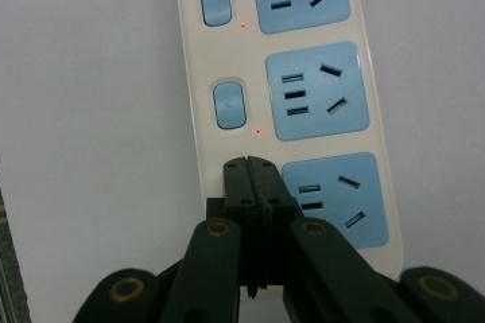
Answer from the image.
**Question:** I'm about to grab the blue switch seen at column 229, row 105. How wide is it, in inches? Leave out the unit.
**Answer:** 0.4

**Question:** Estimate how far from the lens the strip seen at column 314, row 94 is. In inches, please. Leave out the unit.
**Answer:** 4.3

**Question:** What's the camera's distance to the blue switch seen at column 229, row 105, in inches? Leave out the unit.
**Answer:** 4.5

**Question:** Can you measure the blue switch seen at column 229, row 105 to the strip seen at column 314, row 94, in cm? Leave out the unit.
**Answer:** 3.2

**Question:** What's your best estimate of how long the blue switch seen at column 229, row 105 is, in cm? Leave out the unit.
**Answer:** 1.8

